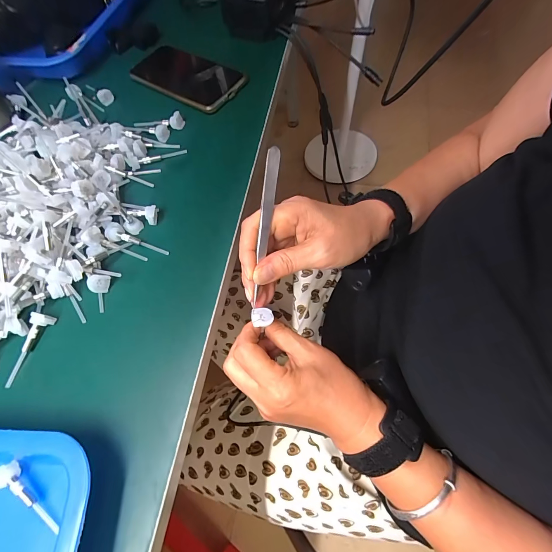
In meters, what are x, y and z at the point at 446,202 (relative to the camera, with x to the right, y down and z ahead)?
(0.168, -0.072, 0.304)

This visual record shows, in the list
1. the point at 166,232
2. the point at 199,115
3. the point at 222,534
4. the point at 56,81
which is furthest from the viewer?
the point at 222,534

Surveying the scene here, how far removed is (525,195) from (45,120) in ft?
1.624

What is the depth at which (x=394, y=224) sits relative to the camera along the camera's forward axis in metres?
0.281

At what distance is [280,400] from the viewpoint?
8.33 inches

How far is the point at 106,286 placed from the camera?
268 millimetres

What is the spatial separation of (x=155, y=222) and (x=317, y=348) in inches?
8.05

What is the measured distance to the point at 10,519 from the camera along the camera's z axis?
0.197 meters

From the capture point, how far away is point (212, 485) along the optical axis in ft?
1.358

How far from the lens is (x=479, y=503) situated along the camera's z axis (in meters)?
0.209

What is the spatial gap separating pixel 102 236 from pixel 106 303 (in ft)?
0.236

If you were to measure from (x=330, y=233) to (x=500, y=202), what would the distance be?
0.139 m

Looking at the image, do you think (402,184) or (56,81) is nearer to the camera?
(402,184)

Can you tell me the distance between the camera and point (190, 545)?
65.0 cm

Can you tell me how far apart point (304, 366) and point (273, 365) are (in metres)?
0.027

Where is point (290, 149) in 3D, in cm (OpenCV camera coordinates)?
(6.0, -58.0, 137.8)

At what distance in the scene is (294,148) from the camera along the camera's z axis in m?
1.404

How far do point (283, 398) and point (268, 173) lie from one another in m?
0.166

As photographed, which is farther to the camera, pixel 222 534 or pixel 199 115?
pixel 222 534

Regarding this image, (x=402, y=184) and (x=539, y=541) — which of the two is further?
(x=402, y=184)

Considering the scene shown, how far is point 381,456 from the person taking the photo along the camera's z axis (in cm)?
21.8

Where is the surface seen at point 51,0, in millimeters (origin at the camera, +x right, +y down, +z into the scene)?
(-320, -391, 414)

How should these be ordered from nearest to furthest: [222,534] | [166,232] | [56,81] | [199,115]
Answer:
[166,232], [199,115], [56,81], [222,534]
